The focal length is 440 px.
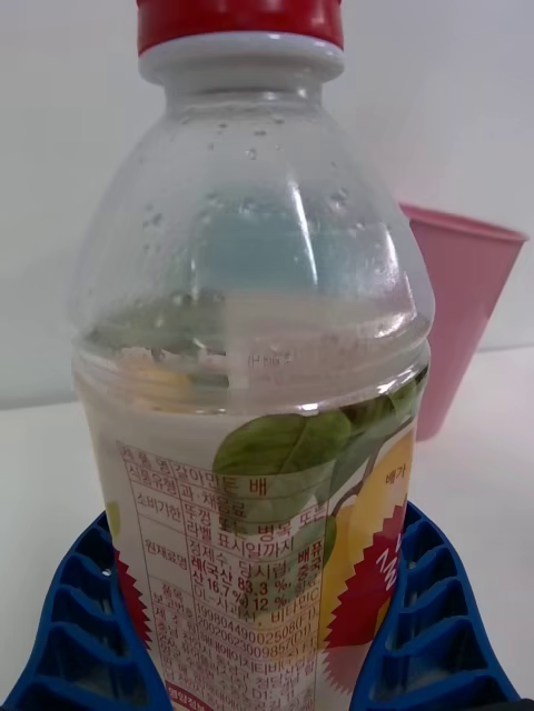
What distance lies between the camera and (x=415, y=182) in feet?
1.616

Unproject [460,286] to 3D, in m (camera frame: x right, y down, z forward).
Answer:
(0.166, -0.061, 0.372)

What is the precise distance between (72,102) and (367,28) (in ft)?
0.879

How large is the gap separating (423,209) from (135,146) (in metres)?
0.322

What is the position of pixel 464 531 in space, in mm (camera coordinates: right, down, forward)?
(163, 142, 355)

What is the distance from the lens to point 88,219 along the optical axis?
35.4 cm

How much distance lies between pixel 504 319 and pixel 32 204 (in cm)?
68.7

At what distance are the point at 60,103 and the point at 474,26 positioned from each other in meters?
0.411

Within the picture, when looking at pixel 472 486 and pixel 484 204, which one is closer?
pixel 472 486

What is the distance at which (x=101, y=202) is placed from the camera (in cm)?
35.2

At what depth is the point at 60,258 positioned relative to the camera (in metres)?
0.358

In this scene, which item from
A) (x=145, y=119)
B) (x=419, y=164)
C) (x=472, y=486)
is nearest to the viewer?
(x=145, y=119)

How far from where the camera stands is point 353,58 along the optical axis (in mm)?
396

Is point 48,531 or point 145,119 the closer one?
point 48,531

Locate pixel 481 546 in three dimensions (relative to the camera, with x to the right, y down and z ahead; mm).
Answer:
(170, 149, 342)

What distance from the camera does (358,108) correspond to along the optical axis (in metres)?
0.419

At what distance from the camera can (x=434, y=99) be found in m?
0.456

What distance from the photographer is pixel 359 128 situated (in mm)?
430

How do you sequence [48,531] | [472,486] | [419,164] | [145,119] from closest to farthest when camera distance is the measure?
[48,531]
[145,119]
[472,486]
[419,164]

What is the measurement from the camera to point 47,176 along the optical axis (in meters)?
0.328

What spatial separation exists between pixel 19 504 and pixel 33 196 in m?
0.227

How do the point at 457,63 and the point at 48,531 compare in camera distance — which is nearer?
the point at 48,531

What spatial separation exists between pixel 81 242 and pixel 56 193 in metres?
0.041
